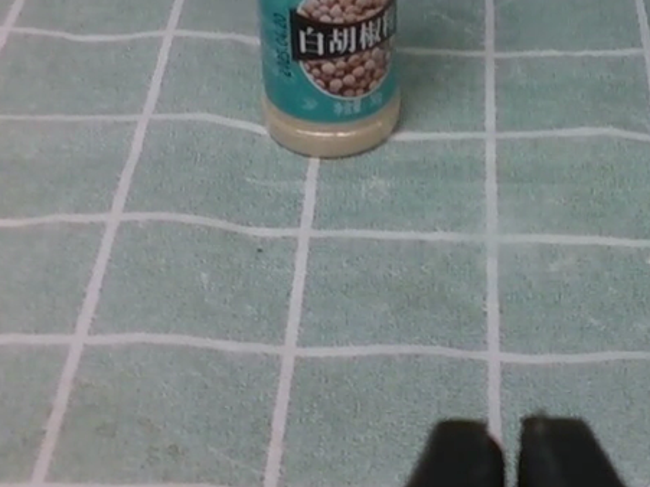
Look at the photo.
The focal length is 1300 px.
What is the direct line distance between the spot at pixel (598, 435) and the spot at pixel (480, 173)? In centimetres, please.
About 8.9 centimeters.
From where this photo was taken, how far away is the spot at pixel (9, 314)? In centimetres, please.
About 31.1 centimeters.
Could you tell me how far apart the spot at pixel (9, 314) and the spot at pixel (131, 296) really are? In centimetres, please.
About 2.7 centimeters.
Estimate depth: the spot at pixel (355, 71). In centimetres, please.
About 33.2 centimeters.
Please tell me the depth of the spot at pixel (598, 435) as seen from the camera. In centimetres, please.
About 28.1 centimeters.
